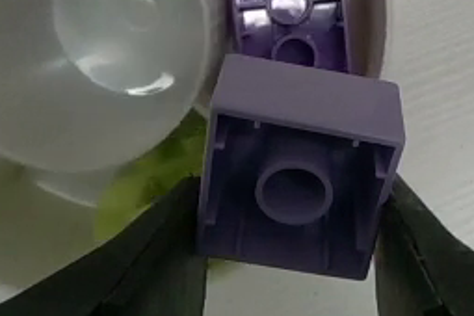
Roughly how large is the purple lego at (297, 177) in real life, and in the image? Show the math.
True size ≈ 3.8 cm
Endpoints: (282, 266), (317, 68)
Size in the image = √((317 − 282)² + (266 − 68)²) = 201 px
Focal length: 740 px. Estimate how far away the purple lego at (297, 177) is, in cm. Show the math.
Depth = focal length × true size / size in the image = 740 × 3.8 / 201 = 14.0 cm
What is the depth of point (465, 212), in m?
0.295
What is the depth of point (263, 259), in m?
0.137
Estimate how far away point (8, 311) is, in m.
0.082
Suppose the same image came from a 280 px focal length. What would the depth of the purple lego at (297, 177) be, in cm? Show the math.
Depth = focal length × true size / size in the image = 280 × 3.8 / 201 = 5.3 cm
